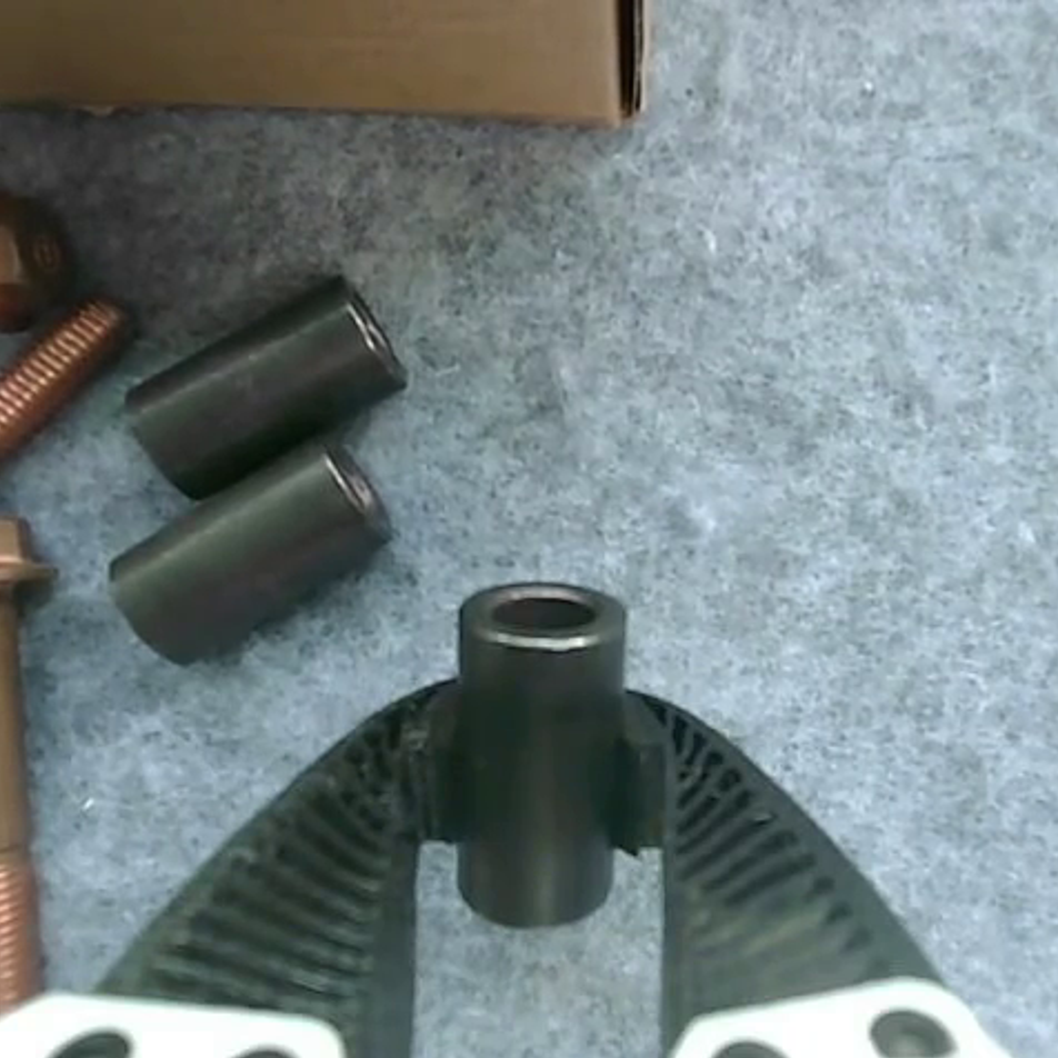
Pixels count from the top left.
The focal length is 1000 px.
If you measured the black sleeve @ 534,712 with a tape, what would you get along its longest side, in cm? 3.8 centimetres.
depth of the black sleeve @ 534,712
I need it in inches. 4.1 inches.
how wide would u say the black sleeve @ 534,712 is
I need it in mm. 19 millimetres.
